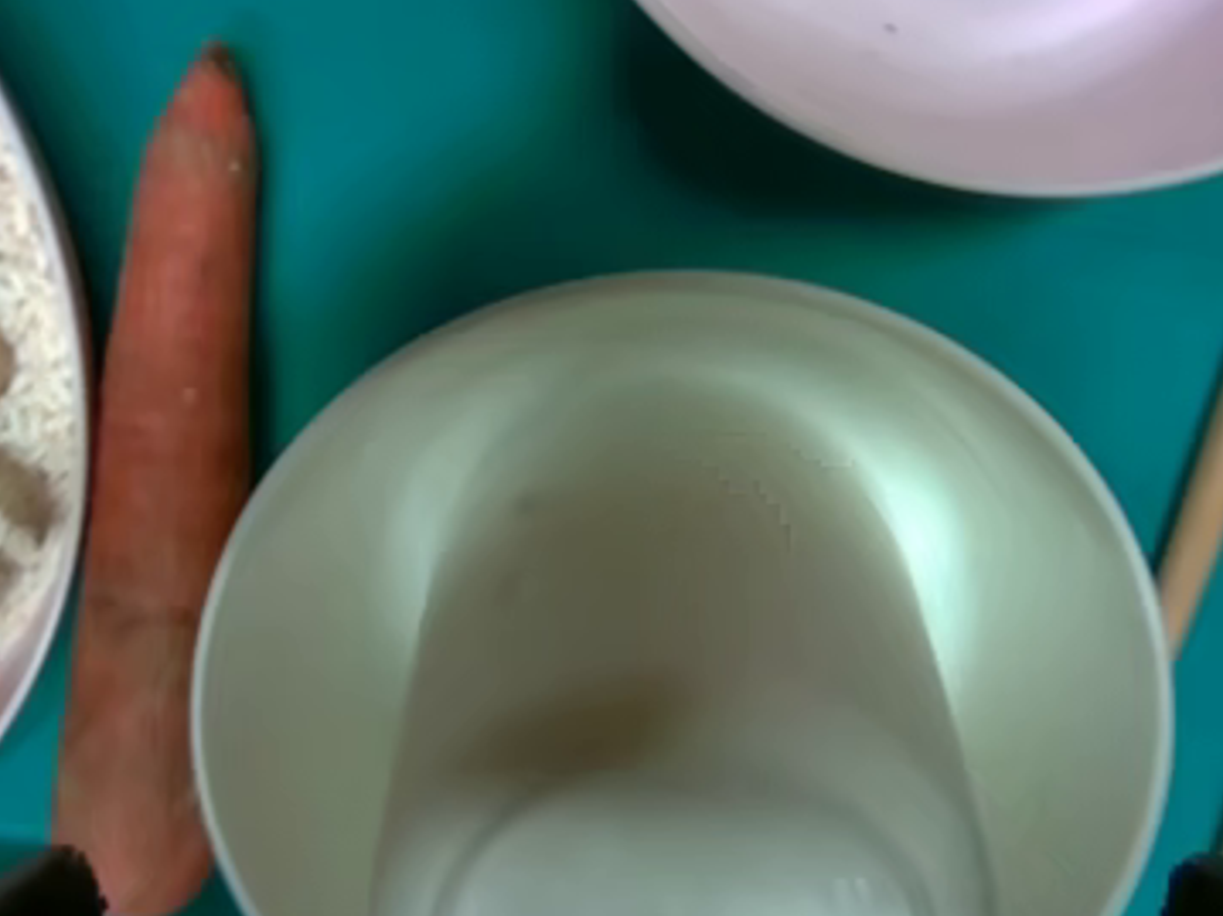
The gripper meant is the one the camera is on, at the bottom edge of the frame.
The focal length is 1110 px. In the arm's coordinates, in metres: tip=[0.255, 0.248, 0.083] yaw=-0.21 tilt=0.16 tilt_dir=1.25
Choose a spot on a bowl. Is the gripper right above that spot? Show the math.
Bowl: pixel (1020, 45)
Going straight down, the gripper lands at: (625, 912)
Error right in the image ≈ 0.056 m
Error up in the image ≈ 0.079 m
Image right, in the arm's axes = (cos(yaw), sin(yaw)) = (cos(-0.21), sin(-0.21)) = (0.978, -0.208)
Image up, in the arm's axes = (-sin(yaw), cos(yaw)) = (0.208, 0.978)
Move = error right × image right + error up × image up = 0.056 × (0.978, -0.208) + 0.079 × (0.208, 0.978) = (0.071, 0.066) m
New position = tip + move = (0.255, 0.248) + (0.071, 0.066) = (0.326, 0.314) m
Distance to move = √(0.071² + 0.066²) = 0.097 m
Lined up (within 0.02 m)? 0.097 ≥ 0.02, so no
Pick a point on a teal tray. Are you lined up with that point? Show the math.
Teal tray: pixel (512, 148)
Going straight down, the gripper lands at: (625, 912)
Error right in the image ≈ -0.016 m
Error up in the image ≈ 0.066 m
Image right, in the arm's axes = (cos(yaw), sin(yaw)) = (cos(-0.21), sin(-0.21)) = (0.978, -0.208)
Image up, in the arm's axes = (-sin(yaw), cos(yaw)) = (0.208, 0.978)
Move = error right × image right + error up × image up = -0.016 × (0.978, -0.208) + 0.066 × (0.208, 0.978) = (-0.002, 0.068) m
New position = tip + move = (0.255, 0.248) + (-0.002, 0.068) = (0.253, 0.316) m
Distance to move = √((-0.002)² + 0.068²) = 0.068 m
Lined up (within 0.02 m)? 0.068 ≥ 0.02, so no
